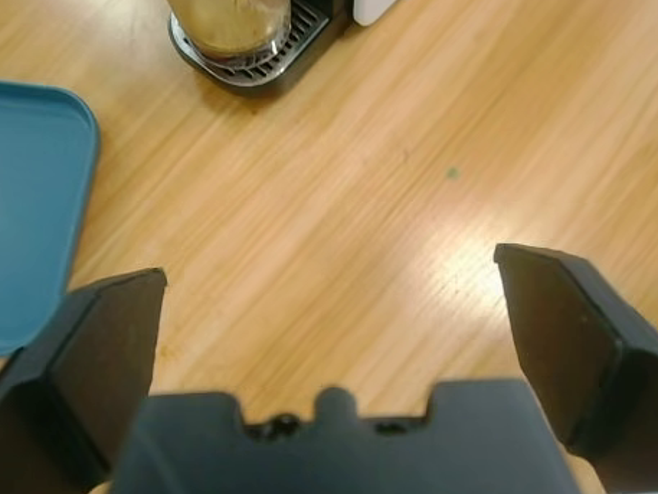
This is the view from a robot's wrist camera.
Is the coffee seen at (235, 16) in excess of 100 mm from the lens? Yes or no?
Yes.
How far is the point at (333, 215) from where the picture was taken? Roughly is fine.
275 mm.
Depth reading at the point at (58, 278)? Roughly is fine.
260 mm.
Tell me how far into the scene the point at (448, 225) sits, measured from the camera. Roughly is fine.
273 mm.
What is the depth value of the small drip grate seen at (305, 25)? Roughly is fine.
279 mm.
